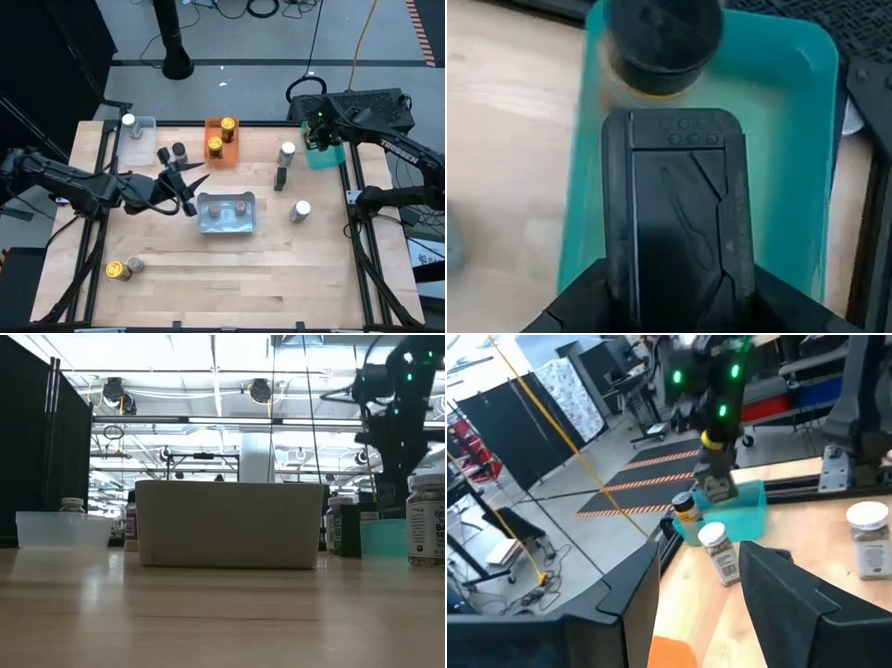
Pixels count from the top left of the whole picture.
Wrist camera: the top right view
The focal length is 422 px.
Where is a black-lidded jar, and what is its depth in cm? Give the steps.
Location: (664, 26)
Edges: (610, 31), (722, 31)
Apparent size = 722 - 610 = 112 px
Real size ≈ 4.1 cm
Distance = focal length · real size / apparent size = 422 · 4.1 / 112 = 15.4 cm
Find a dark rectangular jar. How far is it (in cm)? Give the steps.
Location: (676, 235)
Edges: (605, 248), (751, 242)
Apparent size = √((751 - 605)² + (248 - 242)²) = 146 px
Real size ≈ 3.0 cm
Distance = focal length · real size / apparent size = 422 · 3.0 / 146 = 8.7 cm
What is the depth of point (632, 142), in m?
0.089
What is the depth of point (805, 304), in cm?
7.9
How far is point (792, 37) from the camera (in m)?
0.219
